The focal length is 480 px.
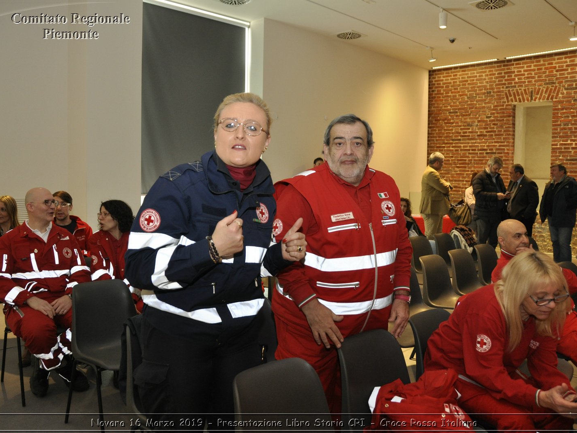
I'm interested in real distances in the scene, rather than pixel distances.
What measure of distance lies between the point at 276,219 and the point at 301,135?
6.33 metres

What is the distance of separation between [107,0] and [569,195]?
5.31 metres

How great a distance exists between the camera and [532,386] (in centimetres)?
179

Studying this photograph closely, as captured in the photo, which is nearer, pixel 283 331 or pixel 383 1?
pixel 283 331

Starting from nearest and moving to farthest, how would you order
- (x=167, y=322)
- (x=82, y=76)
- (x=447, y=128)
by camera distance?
(x=167, y=322) < (x=82, y=76) < (x=447, y=128)

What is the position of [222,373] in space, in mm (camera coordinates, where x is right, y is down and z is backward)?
(-212, 506, -1548)

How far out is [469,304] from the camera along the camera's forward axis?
2.01 metres

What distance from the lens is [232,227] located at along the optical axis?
4.41 ft

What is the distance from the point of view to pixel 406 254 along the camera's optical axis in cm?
241

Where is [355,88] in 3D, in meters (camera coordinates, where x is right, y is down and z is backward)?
(1.27, -2.44, -9.19)

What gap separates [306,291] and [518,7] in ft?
22.9

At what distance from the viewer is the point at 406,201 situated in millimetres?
6551

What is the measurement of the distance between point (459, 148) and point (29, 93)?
8684 mm

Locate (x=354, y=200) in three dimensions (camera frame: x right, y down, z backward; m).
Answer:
(0.30, -0.07, -2.20)

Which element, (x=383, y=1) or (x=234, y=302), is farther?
(x=383, y=1)

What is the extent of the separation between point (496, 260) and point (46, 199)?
4045mm

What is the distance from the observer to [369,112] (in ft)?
31.5

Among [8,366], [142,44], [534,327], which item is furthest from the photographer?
[142,44]

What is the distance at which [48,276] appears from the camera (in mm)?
3425

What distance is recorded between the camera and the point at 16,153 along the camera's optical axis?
5.64m

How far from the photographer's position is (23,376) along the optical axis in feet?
11.1

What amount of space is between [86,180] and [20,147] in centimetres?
101
